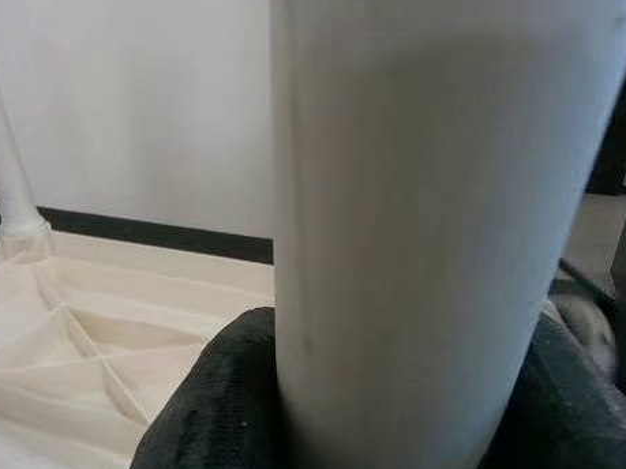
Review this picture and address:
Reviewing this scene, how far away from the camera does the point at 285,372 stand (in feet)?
0.217

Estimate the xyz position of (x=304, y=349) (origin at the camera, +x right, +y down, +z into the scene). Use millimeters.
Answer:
(-1, 13, 61)

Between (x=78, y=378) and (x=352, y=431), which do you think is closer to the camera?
(x=352, y=431)

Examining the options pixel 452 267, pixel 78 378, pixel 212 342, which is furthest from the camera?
pixel 78 378

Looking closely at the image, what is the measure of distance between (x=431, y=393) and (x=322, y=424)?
0.014m

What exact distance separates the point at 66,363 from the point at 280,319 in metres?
0.448

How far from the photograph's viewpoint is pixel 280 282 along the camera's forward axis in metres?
0.063

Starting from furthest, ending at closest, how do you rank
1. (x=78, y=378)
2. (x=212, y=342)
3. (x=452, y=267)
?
(x=78, y=378) > (x=212, y=342) > (x=452, y=267)

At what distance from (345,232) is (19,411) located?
435 mm

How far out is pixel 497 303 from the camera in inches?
2.14

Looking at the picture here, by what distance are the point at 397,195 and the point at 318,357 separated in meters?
0.020

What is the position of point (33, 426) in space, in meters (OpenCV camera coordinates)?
(-0.198, 0.136, 0.397)

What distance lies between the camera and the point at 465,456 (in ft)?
0.212

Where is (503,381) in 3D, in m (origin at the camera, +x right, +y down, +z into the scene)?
(0.021, 0.016, 0.061)

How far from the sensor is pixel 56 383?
43.5 centimetres

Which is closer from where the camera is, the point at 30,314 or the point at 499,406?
the point at 499,406

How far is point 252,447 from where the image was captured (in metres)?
0.060

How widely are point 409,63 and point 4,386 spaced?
0.474 meters

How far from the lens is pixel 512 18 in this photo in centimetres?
4.7

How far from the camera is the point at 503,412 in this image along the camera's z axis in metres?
0.066

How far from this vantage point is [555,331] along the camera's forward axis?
70 mm

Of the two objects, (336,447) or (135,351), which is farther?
(135,351)

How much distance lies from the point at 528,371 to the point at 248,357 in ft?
0.113
